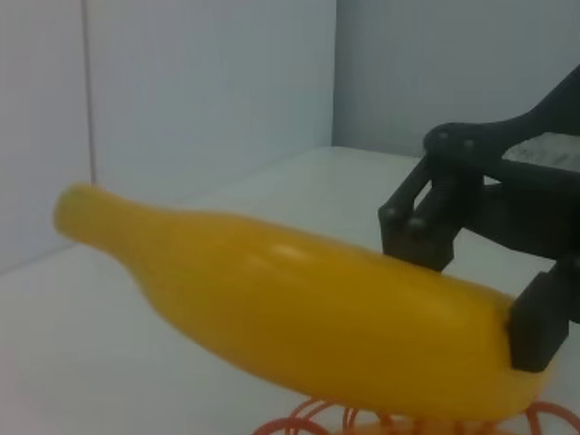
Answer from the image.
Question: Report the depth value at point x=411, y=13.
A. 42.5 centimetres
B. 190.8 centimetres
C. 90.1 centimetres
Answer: C.

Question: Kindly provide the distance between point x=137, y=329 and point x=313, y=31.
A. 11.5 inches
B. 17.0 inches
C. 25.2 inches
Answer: B.

